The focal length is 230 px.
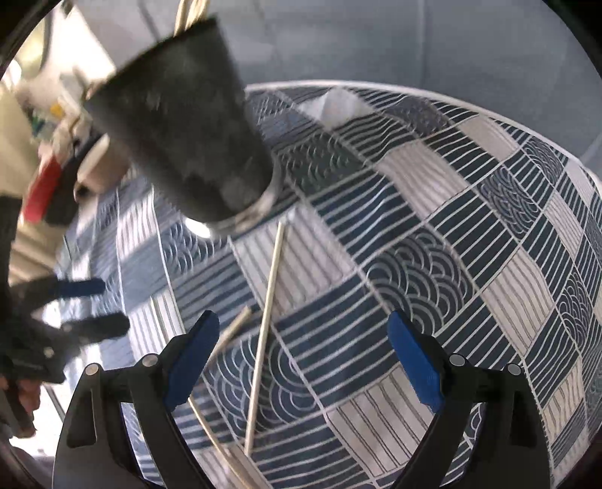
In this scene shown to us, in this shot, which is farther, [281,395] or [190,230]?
[190,230]

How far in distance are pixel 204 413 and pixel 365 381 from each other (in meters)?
0.130

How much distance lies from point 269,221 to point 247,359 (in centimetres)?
11.6

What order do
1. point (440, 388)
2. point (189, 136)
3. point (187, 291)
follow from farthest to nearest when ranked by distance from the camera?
point (187, 291), point (189, 136), point (440, 388)

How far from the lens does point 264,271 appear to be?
0.183 m

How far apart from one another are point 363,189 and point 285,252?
0.292 feet

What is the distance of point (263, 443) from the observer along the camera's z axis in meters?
0.127

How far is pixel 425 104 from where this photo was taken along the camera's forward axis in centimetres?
23.1

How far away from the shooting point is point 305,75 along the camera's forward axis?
0.905 feet

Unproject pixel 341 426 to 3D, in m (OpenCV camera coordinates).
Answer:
(0.029, 0.122, 0.125)

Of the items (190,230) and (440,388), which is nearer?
(440,388)

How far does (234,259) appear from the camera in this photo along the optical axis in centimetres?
19.3

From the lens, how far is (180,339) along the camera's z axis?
0.084m

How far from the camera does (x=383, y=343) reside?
14.4 centimetres

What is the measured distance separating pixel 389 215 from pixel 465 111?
0.229 metres

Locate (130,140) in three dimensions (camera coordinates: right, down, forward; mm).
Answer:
(-102, -66, 99)

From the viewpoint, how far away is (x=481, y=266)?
0.482ft
